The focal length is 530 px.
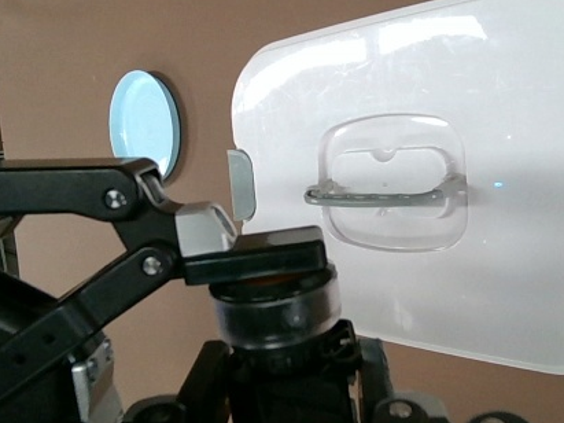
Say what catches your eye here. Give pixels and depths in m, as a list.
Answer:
- switch (279, 304): 0.133 m

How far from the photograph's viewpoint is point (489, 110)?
313 mm

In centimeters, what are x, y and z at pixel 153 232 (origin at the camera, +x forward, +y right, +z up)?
(15.2, -3.5, -0.6)

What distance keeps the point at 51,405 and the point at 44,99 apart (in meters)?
1.105

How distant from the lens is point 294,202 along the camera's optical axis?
0.441 m

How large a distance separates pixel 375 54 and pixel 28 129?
105.3 cm

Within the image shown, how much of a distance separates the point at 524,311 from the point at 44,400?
0.272 metres

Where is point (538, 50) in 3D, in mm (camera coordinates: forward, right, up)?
(286, 146, 92)

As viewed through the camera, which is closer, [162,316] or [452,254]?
[452,254]

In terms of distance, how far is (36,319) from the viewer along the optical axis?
0.153 metres

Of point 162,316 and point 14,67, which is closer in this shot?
point 162,316

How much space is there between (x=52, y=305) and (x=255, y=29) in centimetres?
56.7

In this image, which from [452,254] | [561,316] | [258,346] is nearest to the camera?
[258,346]

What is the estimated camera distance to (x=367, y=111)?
37.8 cm

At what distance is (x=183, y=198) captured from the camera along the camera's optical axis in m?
0.826

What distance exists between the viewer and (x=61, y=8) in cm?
102.4

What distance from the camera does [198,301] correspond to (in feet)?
2.739

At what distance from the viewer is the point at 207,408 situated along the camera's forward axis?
13.3 cm
